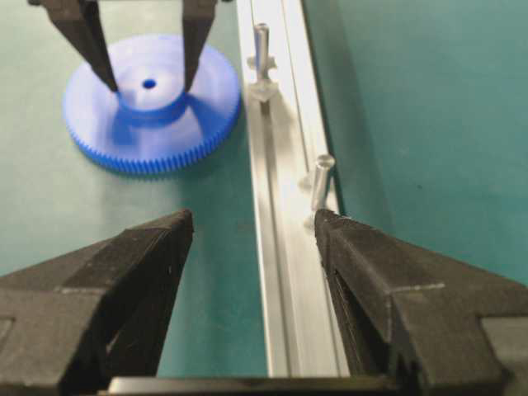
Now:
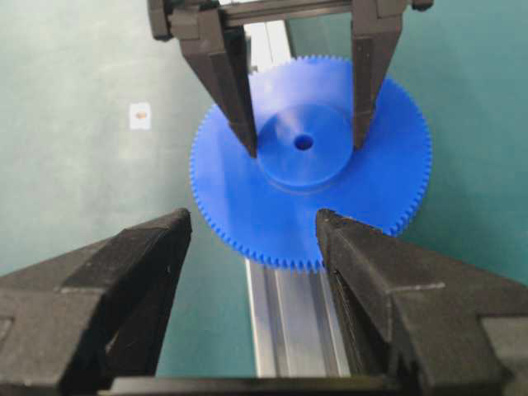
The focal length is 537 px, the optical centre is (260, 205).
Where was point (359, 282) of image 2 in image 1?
on the gripper
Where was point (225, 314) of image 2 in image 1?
[238, 313]
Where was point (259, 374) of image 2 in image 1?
[270, 374]
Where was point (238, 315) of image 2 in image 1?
[250, 314]
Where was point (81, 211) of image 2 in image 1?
[95, 206]
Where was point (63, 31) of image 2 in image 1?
hidden
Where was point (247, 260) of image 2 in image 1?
[260, 259]
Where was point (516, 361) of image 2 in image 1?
on the gripper
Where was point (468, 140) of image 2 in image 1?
[485, 140]
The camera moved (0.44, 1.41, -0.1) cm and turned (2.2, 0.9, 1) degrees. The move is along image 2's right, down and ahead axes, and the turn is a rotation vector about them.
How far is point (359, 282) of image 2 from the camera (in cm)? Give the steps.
Match in image 1: it moves with the camera, so can't triangulate
Depth by eye ≈ 11.3 cm
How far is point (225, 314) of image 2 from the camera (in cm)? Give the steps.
Match in image 1: (238, 313)
Lens distortion: small
Without the rotation = (238, 313) rotated by (-2.2, -0.9, -1) degrees = (231, 335)
Disparity in y = 335 - 314 = 21 px
Pixels from centre = 335 - 205 = 130 px
Depth = (focal length × move down - pixels from centre × move ahead) / disparity = (537 × 1.41 - 130 × (-0.1)) / 21 = (757.17 - (-13)) / 21 = 770.17 / 21 = 36.7 cm
